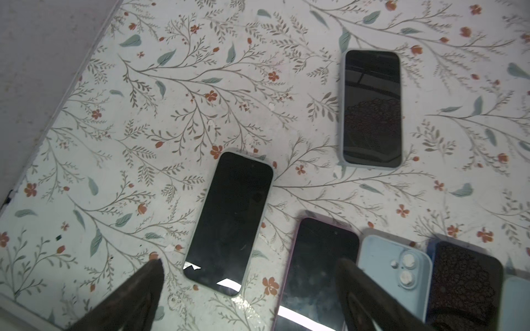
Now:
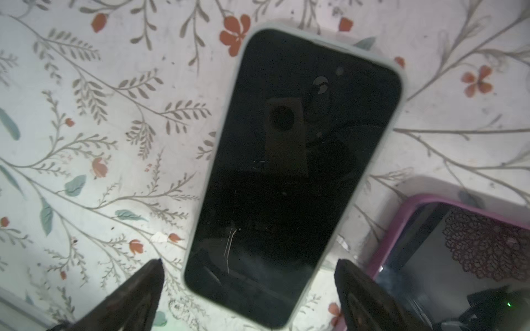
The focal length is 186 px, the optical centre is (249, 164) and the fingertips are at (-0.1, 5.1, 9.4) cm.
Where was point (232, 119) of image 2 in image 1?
[214, 183]
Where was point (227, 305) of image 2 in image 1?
[206, 284]
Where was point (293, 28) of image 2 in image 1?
[236, 152]
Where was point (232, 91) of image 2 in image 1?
[214, 173]
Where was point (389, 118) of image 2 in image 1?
[270, 182]
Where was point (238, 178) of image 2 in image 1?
[214, 209]
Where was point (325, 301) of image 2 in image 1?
[260, 277]
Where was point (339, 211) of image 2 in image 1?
[258, 220]
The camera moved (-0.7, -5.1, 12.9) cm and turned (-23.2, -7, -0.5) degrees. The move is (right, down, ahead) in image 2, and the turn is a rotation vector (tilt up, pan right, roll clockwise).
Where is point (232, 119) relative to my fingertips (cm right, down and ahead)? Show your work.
In image 1: (214, 183)
Lens distortion: small, but non-square pixels can throw off triangulation
Depth ≈ 9.1 cm
Right of the camera ≈ -0.8 cm
Down from the camera ≈ -2.0 cm
From the fingertips = (right, down, depth) - fingertips = (-0.8, -2.0, 9.1) - (-0.1, 5.1, 9.4) = (-0.7, -7.1, -0.3) cm
Between the fingers? no
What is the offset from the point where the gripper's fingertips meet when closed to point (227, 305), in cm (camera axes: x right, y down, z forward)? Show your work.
In image 1: (206, 284)
Lens distortion: small
With the camera's turn undone = (206, 284) rotated by (23.2, 7, 0.5) degrees = (234, 194)
Disparity in y = 194 - 305 = -111 px
Pixels from centre = 194 - 164 = 30 px
Depth = (focal length * move down - pixels from centre * move ahead) / disparity = (186 * (-5.1) - 30 * 12.9) / (-111) = (-948.6 - 387) / (-111) = -1335.6 / (-111) = 12.0 cm
Right of the camera ≈ -1.4 cm
Down from the camera ≈ 8.5 cm
From the fingertips = (right, down, depth) - fingertips = (-1.4, 8.5, 12.0) - (-0.1, 5.1, 9.4) = (-1.3, 3.4, 2.6) cm
Between the fingers? no
